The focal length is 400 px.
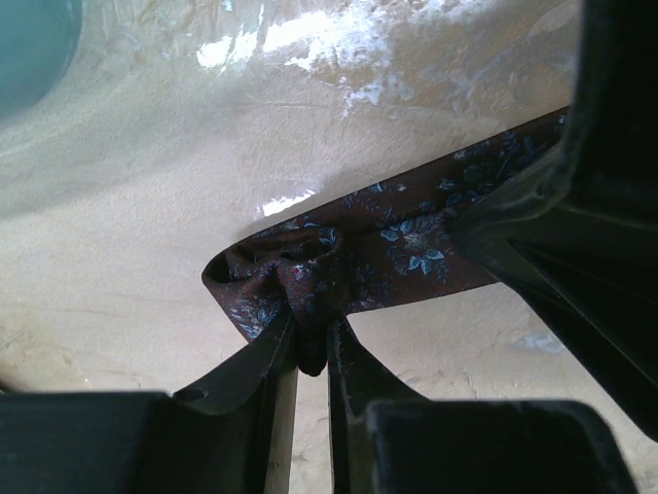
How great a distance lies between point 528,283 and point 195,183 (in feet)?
0.43

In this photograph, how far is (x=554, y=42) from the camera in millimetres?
118

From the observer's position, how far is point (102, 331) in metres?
0.22

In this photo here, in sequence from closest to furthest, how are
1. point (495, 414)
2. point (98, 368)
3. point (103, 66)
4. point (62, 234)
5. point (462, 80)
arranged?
1. point (495, 414)
2. point (462, 80)
3. point (103, 66)
4. point (62, 234)
5. point (98, 368)

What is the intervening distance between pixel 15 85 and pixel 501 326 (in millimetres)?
224

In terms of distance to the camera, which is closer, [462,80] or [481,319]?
[462,80]

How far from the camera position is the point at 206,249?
181 millimetres

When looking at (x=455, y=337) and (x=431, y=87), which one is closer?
(x=431, y=87)

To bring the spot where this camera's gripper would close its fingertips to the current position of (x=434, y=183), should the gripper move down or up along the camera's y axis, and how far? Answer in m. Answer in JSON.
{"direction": "up", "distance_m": 0.047}

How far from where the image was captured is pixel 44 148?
175mm

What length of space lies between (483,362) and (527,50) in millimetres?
124

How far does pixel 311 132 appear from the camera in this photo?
0.479ft

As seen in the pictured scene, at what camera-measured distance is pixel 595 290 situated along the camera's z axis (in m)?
0.08

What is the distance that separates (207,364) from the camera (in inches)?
8.50

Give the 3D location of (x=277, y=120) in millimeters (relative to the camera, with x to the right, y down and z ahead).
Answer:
(-22, -47, 147)

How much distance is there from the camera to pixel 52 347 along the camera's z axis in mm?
239

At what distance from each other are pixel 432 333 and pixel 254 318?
0.08m

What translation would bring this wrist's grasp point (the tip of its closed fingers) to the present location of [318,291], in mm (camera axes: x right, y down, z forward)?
(3, -12, -27)

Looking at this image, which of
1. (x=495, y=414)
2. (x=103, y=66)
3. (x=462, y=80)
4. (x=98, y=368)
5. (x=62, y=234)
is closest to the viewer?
(x=495, y=414)

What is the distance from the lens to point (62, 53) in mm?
153

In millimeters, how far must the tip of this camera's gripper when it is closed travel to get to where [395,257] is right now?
37

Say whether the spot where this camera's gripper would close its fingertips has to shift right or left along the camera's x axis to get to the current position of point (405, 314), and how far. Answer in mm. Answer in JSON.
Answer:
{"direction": "right", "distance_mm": 38}

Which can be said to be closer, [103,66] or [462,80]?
[462,80]

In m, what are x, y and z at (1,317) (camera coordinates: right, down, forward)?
(-0.199, 0.040, 0.236)

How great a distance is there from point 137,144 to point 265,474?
0.14 meters

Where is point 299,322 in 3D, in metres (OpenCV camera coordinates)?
(-0.011, 0.022, 0.125)

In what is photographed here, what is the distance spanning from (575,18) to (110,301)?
0.23 meters
